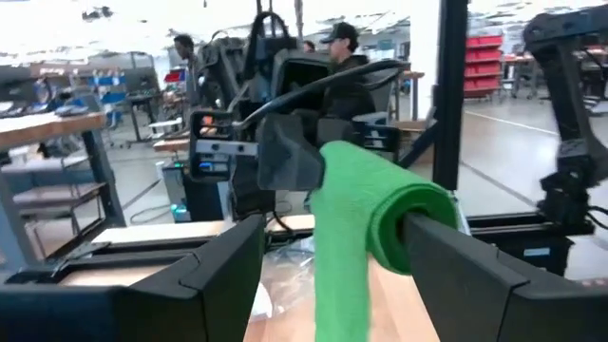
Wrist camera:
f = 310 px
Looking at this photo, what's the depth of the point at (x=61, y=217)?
59.7 inches
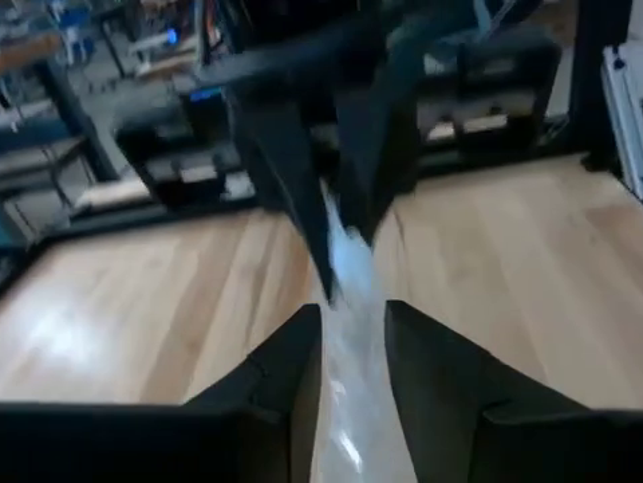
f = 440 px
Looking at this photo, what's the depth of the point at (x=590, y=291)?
13.6 inches
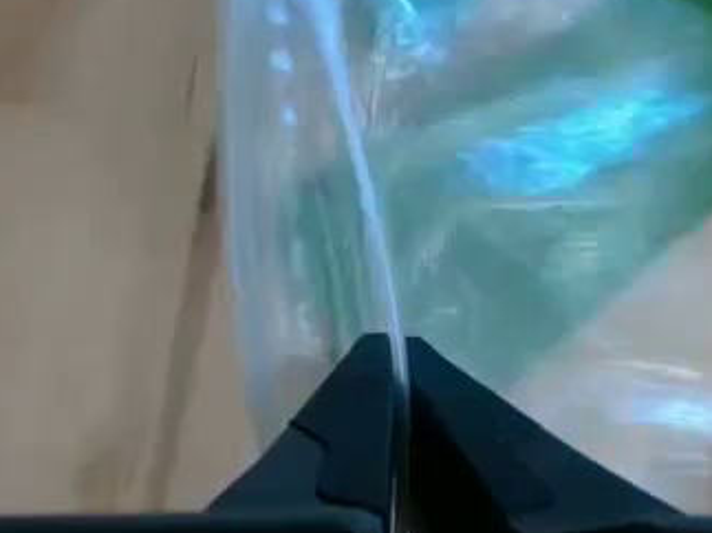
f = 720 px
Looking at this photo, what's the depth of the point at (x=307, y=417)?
3.1 inches
